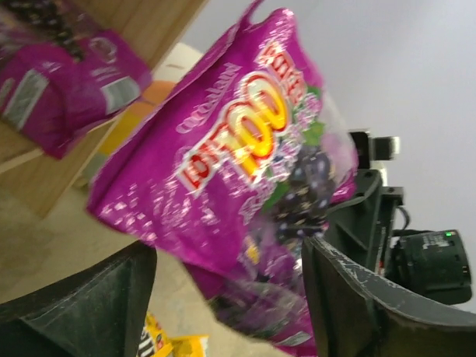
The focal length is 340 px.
Against the magenta bag located at (218, 183), in depth from the camera, the packet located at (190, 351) is farther.
Considering only the image's vertical axis, the way the magenta bag located at (218, 183) lies from the packet is up.
Side of the packet the gripper is on (as seen in the image): right
